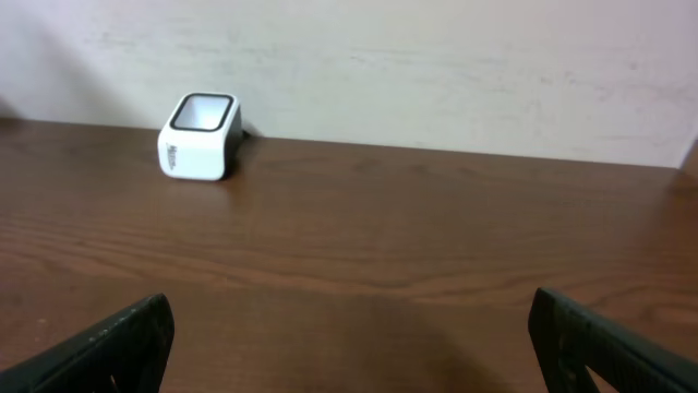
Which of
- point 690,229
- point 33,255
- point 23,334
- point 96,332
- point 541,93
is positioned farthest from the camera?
point 541,93

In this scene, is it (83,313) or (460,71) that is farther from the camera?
(460,71)

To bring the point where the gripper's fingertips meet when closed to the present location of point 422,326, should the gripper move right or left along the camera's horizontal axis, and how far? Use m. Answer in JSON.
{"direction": "right", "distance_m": 0.063}

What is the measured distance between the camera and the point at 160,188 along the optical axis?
17.83 inches

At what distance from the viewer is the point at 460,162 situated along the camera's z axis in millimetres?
568

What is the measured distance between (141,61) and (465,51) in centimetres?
50.5

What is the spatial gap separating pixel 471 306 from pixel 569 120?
1.359 ft

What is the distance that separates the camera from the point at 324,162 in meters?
0.539

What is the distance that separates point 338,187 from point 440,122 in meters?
0.220

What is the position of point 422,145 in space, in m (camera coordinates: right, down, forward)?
(0.130, -0.084, 0.602)

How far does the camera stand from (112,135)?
58.5cm

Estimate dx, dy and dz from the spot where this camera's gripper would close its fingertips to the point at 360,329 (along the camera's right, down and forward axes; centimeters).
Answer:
(1.2, 7.3, 19.1)

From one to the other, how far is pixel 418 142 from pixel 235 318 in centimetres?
42.2

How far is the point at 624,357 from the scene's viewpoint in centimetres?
6.5

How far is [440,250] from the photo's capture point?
1.232 ft

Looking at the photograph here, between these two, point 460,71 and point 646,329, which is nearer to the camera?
point 646,329

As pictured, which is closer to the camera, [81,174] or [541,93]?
[81,174]

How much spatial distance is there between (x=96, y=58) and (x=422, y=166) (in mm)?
548

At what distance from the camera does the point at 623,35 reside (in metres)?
0.497

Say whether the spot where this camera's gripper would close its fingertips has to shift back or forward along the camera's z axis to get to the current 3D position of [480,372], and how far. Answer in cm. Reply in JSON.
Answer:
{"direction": "forward", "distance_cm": 16.2}

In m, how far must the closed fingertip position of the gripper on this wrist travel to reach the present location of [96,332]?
0.056

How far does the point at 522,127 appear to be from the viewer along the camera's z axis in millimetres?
573

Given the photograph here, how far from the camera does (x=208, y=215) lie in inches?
16.03

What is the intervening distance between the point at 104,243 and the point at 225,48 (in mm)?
337

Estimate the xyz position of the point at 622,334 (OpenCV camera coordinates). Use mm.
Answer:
(54, 27, 69)

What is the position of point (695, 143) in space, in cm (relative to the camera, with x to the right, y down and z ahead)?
(56.4, -8.3, 56.7)

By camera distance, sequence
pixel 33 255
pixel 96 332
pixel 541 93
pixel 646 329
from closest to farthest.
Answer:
pixel 96 332
pixel 646 329
pixel 33 255
pixel 541 93
